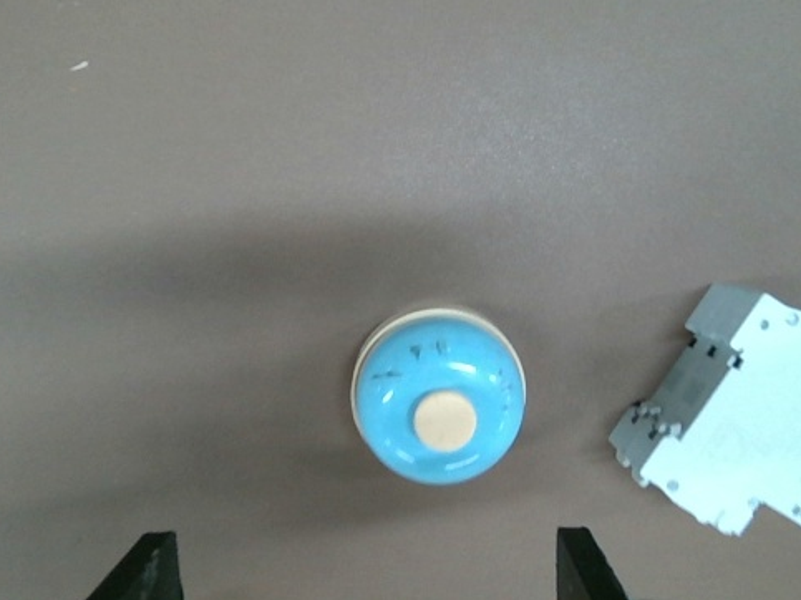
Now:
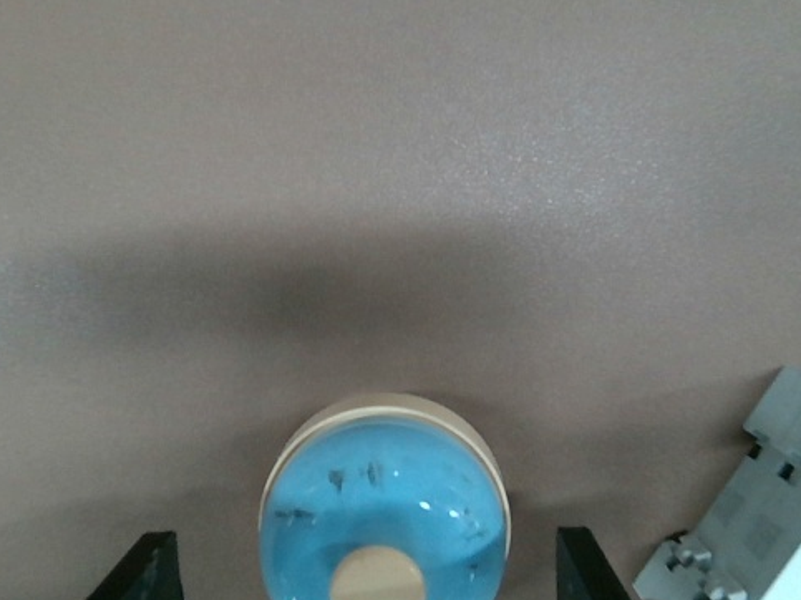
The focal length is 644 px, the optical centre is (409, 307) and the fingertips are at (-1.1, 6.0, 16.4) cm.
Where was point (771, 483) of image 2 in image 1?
[701, 359]
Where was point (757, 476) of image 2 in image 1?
[692, 357]
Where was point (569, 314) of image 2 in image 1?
[565, 247]
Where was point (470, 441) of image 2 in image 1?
[497, 332]
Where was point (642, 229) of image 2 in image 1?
[616, 187]
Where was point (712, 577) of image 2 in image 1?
[660, 420]
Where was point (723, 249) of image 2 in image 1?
[672, 201]
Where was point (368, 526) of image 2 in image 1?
[439, 379]
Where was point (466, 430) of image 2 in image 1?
[494, 326]
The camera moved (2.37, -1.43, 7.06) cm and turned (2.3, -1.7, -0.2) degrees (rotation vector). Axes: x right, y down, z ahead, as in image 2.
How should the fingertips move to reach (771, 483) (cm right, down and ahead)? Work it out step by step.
Same point in image 1: (701, 359)
Lens distortion: small
With the camera's turn undone = (701, 359) rotated by (-2.3, 1.7, 0.2) degrees = (725, 387)
Disparity in y = 387 − 483 = -96 px
Pixels from centre = 387 − 307 = 80 px
Depth = (focal length × move down − pixels from centre × move ahead) ÷ disparity = (644 × (-1.43) − 80 × 7.06) ÷ (-96) = (-920.92 − 564.8) ÷ (-96) = -1485.72 ÷ (-96) = 15.5 cm
Right of the camera = (x − centre x) × depth ÷ focal length = (771 − 409) × 15.5 ÷ 644 = 8.7 cm
Down from the camera = (y − centre y) × depth ÷ focal length = (483 − 307) × 15.5 ÷ 644 = 4.2 cm
From the fingertips = (right, down, depth) − fingertips = (8.7, 4.2, 15.5) − (-1.1, 6.0, 16.4) = (9.8, -1.8, -0.9) cm
Would the fingertips close on that exact spot? no
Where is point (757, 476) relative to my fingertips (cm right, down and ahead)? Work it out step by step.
Same point in image 1: (692, 357)
Lens distortion: small
With the camera's turn undone = (692, 357) rotated by (-2.3, 1.7, 0.2) degrees = (716, 385)
Disparity in y = 385 − 476 = -91 px
Pixels from centre = 385 − 307 = 78 px
Depth = (focal length × move down − pixels from centre × move ahead) ÷ disparity = (644 × (-1.43) − 78 × 7.06) ÷ (-91) = (-920.92 − 550.68) ÷ (-91) = -1471.6 ÷ (-91) = 16.2 cm
Right of the camera = (x − centre x) × depth ÷ focal length = (757 − 409) × 16.2 ÷ 644 = 8.8 cm
Down from the camera = (y − centre y) × depth ÷ focal length = (476 − 307) × 16.2 ÷ 644 = 4.3 cm
From the fingertips = (right, down, depth) − fingertips = (8.8, 4.3, 16.2) − (-1.1, 6.0, 16.4) = (9.9, -1.7, -0.2) cm
Would the fingertips close on that exact spot? no
